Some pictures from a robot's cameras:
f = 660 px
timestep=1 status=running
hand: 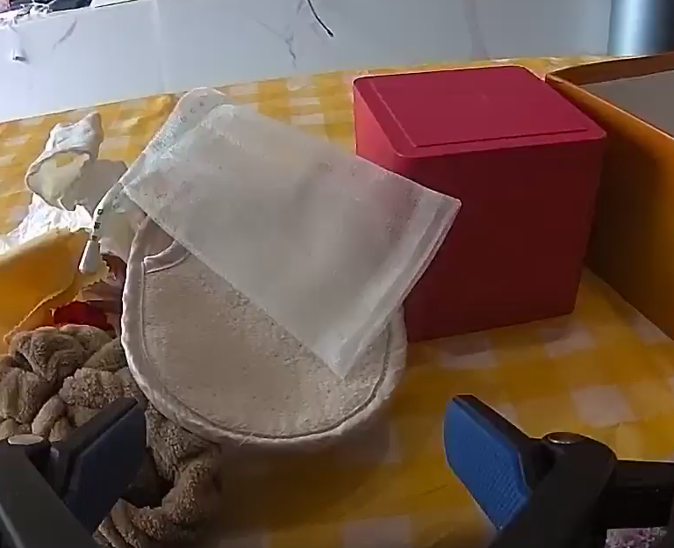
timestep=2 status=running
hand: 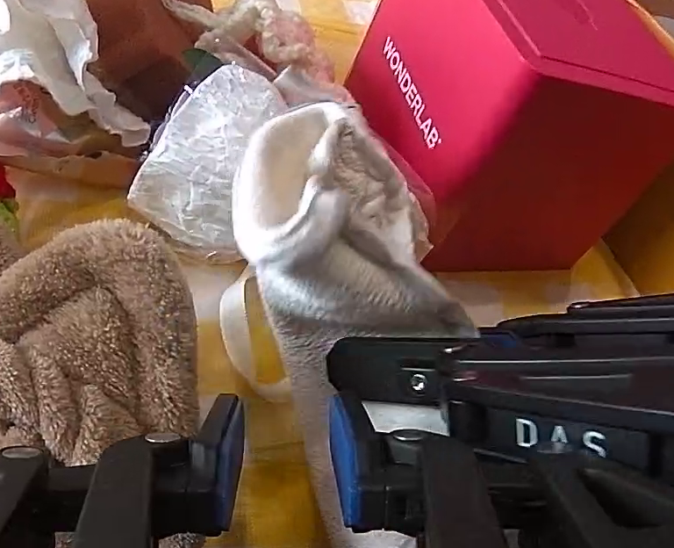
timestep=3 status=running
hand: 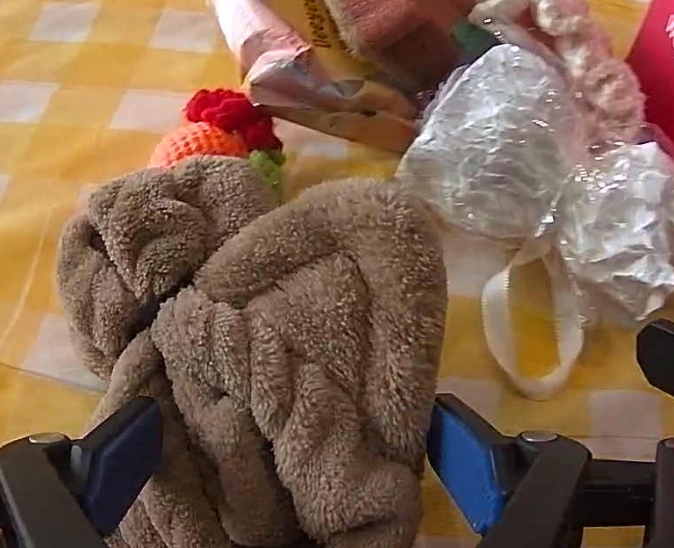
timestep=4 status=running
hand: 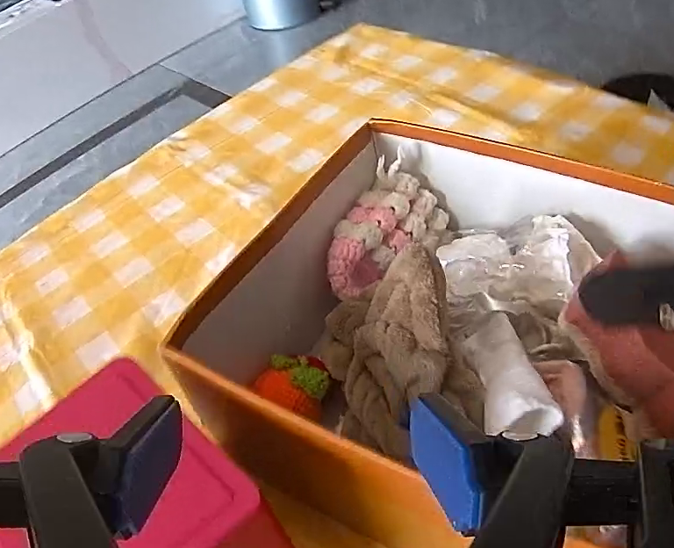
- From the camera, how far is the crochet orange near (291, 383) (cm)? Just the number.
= 34.3
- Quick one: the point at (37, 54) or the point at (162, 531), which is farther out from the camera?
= point at (37, 54)
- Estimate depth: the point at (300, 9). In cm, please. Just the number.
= 171.4
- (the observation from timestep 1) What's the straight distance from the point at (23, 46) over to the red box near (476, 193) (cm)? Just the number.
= 169.8
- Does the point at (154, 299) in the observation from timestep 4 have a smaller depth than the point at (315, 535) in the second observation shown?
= No
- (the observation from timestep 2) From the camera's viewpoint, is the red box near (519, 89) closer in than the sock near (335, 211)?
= No
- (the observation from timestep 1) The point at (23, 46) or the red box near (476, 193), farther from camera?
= point at (23, 46)
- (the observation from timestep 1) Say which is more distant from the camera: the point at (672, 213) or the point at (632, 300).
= point at (632, 300)
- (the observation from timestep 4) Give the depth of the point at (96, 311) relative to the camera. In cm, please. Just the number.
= 47.0
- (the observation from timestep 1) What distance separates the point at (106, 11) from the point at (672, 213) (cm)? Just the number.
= 164.9
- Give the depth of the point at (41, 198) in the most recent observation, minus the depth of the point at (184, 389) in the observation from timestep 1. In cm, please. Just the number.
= 108.5
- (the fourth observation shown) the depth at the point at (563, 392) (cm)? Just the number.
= 27.3
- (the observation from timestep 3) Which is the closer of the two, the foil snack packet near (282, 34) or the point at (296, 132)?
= foil snack packet near (282, 34)
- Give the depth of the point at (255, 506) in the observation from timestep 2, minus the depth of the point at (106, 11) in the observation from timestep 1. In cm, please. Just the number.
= -139.4
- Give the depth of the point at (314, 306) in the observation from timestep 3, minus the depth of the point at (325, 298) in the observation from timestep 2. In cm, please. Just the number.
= -3.1
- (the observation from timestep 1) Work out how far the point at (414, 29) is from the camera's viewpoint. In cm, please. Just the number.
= 176.0
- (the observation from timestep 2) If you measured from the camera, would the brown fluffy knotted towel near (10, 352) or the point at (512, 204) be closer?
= brown fluffy knotted towel near (10, 352)
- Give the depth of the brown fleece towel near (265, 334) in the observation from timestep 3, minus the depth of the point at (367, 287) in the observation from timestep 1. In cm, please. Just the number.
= -14.9
